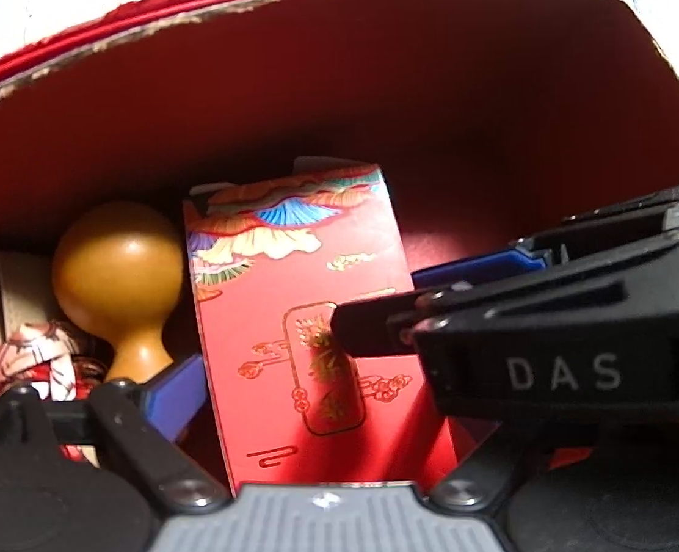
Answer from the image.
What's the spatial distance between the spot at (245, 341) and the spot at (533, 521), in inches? The Euclidean distance from the spot at (245, 341) to the spot at (533, 521) measures 5.0 inches.
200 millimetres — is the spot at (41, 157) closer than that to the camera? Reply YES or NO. YES
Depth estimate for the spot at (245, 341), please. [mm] The spot at (245, 341) appears at a camera distance of 162 millimetres.
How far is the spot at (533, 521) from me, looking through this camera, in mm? The estimated depth of the spot at (533, 521) from the camera is 52 millimetres.
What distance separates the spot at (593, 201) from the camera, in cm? Along the camera's viewing axis, the spot at (593, 201) is 20.2 centimetres out.
